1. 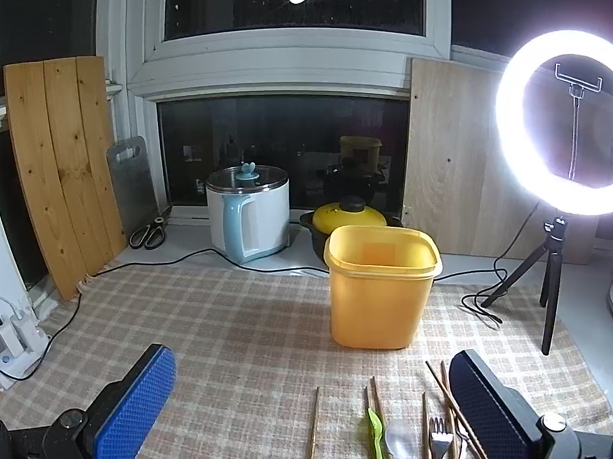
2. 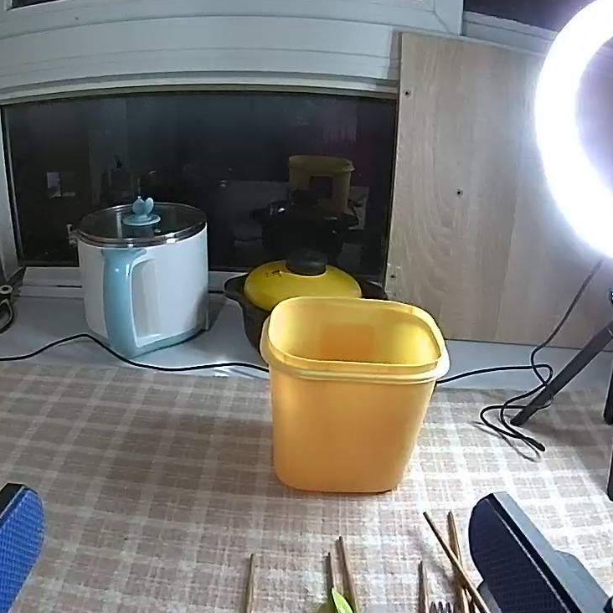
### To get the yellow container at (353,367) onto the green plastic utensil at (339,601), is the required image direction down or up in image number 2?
down

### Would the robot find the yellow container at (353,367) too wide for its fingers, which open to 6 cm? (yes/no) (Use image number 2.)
yes

